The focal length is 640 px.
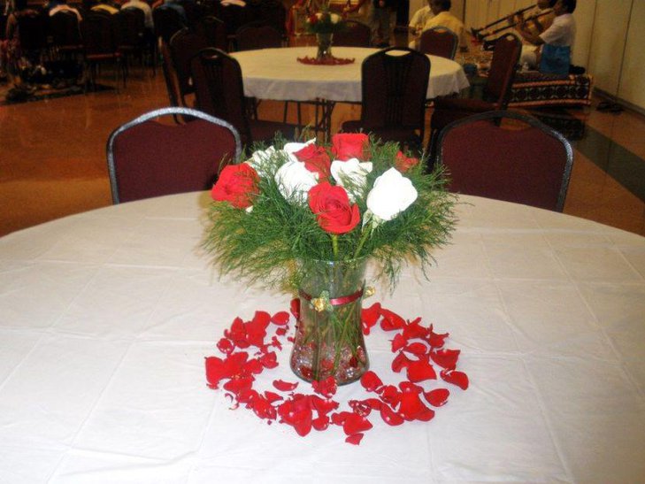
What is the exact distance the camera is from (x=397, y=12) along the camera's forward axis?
1578 cm

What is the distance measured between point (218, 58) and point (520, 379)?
9.11ft

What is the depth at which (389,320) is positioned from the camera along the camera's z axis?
129cm

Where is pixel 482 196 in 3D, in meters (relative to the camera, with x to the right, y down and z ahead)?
(0.56, -0.16, 2.23)

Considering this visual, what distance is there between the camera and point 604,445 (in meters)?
1.00

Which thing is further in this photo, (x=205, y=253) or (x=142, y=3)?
(x=142, y=3)

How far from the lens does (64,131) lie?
19.3 ft

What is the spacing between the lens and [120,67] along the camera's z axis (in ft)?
32.4

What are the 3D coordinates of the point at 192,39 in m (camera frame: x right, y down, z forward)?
(-0.96, -1.49, 4.68)

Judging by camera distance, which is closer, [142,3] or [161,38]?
[161,38]

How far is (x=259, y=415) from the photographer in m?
1.04

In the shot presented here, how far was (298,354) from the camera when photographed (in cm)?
115

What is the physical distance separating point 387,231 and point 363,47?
16.8 ft

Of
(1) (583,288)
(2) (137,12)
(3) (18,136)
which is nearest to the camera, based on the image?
(1) (583,288)

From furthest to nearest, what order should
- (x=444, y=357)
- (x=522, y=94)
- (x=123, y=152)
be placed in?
(x=522, y=94) → (x=123, y=152) → (x=444, y=357)

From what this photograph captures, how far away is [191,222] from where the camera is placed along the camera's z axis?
184 cm

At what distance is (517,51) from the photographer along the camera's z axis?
3.98m

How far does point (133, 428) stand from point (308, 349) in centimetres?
32

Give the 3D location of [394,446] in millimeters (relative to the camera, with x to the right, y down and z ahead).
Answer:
(112, 318, 992)

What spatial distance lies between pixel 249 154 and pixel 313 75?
3.04ft

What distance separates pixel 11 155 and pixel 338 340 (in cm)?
485

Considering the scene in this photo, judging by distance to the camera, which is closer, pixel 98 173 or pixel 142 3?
pixel 98 173

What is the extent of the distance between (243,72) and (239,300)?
284 cm
